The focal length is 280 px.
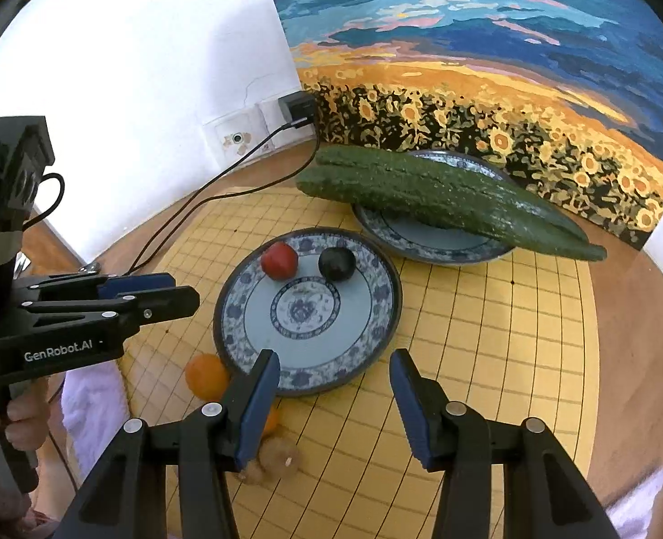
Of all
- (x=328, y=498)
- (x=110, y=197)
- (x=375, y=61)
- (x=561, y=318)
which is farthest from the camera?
(x=110, y=197)

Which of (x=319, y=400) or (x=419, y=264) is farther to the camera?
(x=419, y=264)

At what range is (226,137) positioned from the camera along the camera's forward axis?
36.5 centimetres

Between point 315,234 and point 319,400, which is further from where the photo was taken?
point 315,234

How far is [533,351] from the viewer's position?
15.3 cm

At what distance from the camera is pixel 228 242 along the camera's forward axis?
29.2cm

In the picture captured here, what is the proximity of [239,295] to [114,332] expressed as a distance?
14.4 centimetres

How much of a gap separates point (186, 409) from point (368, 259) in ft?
0.63

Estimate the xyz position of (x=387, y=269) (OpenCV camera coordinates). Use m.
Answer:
(0.042, 0.000, 0.208)

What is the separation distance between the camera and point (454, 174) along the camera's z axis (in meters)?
0.21

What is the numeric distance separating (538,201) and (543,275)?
0.207 feet

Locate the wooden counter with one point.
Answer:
(643, 369)

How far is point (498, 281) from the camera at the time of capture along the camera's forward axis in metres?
0.20

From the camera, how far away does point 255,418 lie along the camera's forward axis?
0.251ft

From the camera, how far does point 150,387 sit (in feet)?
0.65

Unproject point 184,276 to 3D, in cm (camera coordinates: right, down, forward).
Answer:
(-16.1, 0.6, 27.5)

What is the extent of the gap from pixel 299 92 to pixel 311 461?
0.43m

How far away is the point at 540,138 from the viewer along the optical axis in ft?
0.66
